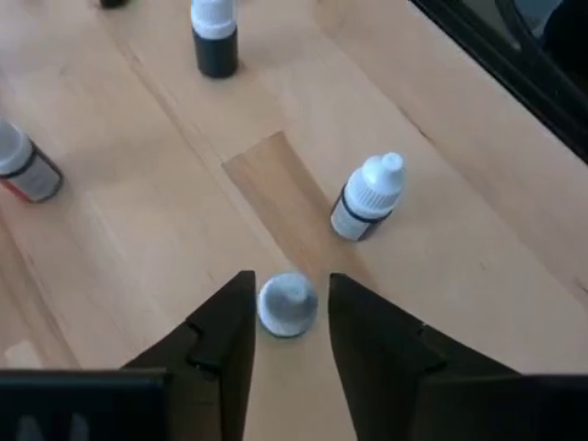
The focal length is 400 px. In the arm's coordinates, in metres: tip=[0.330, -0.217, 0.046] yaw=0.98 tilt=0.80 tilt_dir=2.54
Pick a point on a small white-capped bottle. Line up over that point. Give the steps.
Small white-capped bottle: at (286, 304)
Spot straight below the gripper: (299, 293)
Offset right in the image ≈ -0.004 m
Offset up in the image ≈ -0.004 m
Image right, in the arm's axes = (cos(yaw), sin(yaw)) = (cos(0.98), sin(0.98)) = (0.557, 0.830)
Image up, in the arm's axes = (-sin(yaw), cos(yaw)) = (-0.830, 0.557)
Move = offset right × image right + offset up × image up = -0.004 × (0.557, 0.830) + (-0.004) × (-0.830, 0.557) = (0.001, -0.006) m
Target = tip + move = (0.330, -0.217) + (0.001, -0.006) = (0.331, -0.223) m
Distance to move = √(0.001² + (-0.006)²) = 0.006 m
Lined up before moving (within 0.02 m)? 0.006 < 0.02, so yes
